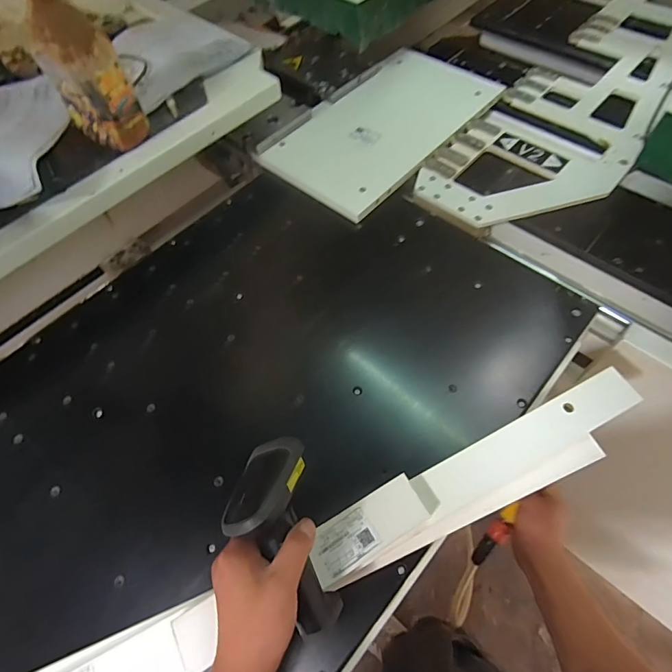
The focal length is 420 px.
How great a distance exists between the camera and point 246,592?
34.0 centimetres

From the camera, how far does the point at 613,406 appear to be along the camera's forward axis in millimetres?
496

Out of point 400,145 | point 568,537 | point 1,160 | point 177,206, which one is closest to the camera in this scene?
point 1,160

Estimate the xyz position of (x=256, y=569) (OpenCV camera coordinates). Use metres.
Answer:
(-0.067, 0.197, 0.353)

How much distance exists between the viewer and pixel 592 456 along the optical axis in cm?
48.9

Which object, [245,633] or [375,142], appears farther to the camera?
[375,142]

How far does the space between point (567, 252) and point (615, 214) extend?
11.9 centimetres

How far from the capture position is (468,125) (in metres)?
0.813

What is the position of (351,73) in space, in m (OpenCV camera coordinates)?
(0.033, -0.553, 0.883)

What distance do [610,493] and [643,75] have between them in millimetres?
892

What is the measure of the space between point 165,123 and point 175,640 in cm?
67.8

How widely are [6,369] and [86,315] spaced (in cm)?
12.6

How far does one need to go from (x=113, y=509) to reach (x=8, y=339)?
907 mm

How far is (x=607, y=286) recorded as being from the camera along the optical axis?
66.9 centimetres

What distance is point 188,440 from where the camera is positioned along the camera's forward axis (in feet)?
1.823

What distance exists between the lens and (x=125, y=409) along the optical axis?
1.848 feet

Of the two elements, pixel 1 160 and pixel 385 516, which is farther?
pixel 1 160

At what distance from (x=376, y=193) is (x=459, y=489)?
48.8 cm

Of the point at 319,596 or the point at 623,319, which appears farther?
the point at 623,319

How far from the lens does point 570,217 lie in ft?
2.282

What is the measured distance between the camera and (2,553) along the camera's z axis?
0.481 meters

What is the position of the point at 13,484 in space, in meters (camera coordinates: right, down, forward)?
(-0.401, 0.184, 0.520)

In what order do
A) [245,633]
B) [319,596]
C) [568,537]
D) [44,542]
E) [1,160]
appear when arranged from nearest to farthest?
[245,633], [319,596], [44,542], [1,160], [568,537]
